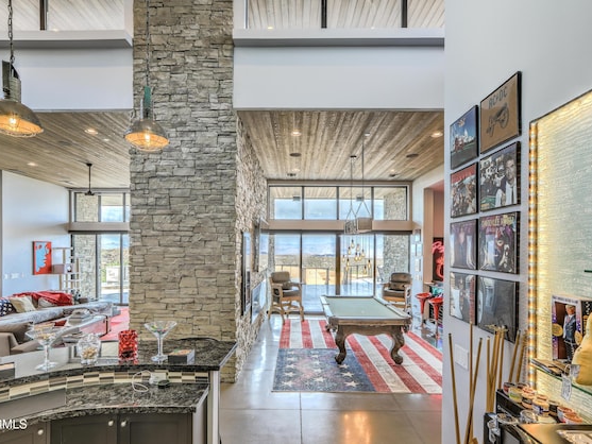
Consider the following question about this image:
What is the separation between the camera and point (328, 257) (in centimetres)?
951

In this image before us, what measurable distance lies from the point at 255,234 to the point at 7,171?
282 inches

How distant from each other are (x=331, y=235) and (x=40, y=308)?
740 centimetres

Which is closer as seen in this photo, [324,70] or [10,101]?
[10,101]

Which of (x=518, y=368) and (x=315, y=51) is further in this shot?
(x=315, y=51)

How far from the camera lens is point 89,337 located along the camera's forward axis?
236 centimetres

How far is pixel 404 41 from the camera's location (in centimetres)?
427

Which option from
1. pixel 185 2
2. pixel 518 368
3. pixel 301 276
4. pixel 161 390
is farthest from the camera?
pixel 301 276

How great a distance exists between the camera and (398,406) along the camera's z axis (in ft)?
12.8

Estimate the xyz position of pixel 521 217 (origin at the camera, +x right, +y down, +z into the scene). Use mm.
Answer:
(1261, -27, 1823)

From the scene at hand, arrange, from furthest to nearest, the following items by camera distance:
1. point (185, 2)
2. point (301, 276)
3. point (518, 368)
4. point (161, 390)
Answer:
point (301, 276), point (185, 2), point (161, 390), point (518, 368)

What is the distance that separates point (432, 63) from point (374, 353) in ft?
15.4

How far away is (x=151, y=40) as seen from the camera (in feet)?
14.4

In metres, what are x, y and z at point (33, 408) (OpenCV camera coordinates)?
(-1.60, 1.14, 1.96)

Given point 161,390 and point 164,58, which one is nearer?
point 161,390

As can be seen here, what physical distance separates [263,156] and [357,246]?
10.9 feet

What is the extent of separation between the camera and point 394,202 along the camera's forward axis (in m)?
9.67

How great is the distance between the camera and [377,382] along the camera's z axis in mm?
4533

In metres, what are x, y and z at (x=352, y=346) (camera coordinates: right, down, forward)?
(1.06, 2.36, 6.13)

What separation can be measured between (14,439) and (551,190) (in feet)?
10.6

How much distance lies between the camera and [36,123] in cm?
235

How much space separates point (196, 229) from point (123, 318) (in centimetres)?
603

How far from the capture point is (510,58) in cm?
191
